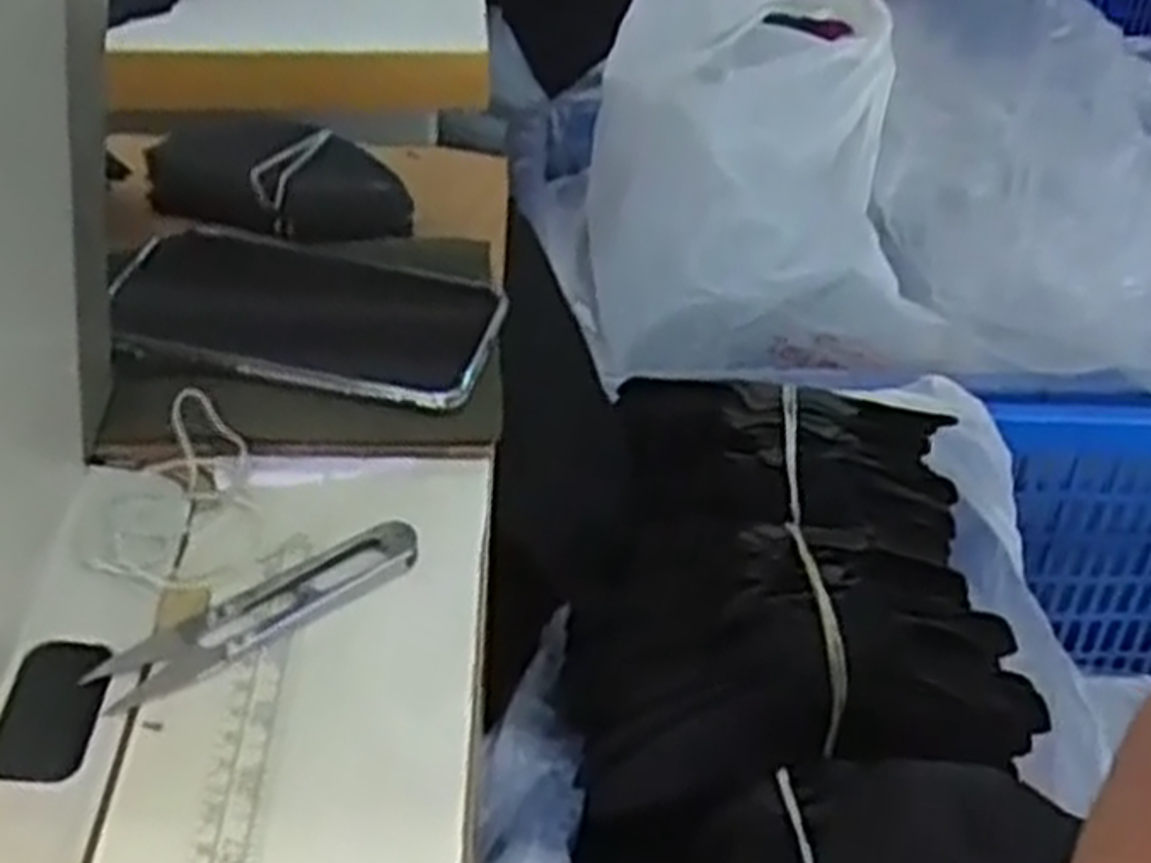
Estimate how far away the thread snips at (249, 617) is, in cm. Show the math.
Edge pixels: (85, 685), (408, 523)
True span ≈ 12.9 cm
Span in pixels = √((408 − 85)² + (685 − 523)²) = 361 px
Focal length ≈ 1270 px
Distance from the camera = focal length × true span ÷ span in pixels = 1270 × 12.9 ÷ 361 = 45.4 cm
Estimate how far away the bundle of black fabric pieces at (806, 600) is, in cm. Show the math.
Edge pixels: (564, 699), (1042, 699)
True span ≈ 25.0 cm
Span in pixels = 1042 − 564 = 478 px
Distance from the camera = focal length × true span ÷ span in pixels = 1270 × 25.0 ÷ 478 = 66.4 cm
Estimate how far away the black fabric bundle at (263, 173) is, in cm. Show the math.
Edge pixels: (145, 155), (415, 208)
True span ≈ 13.7 cm
Span in pixels = √((415 − 145)² + (208 − 155)²) = 275 px
Distance from the camera = focal length × true span ÷ span in pixels = 1270 × 13.7 ÷ 275 = 63.3 cm
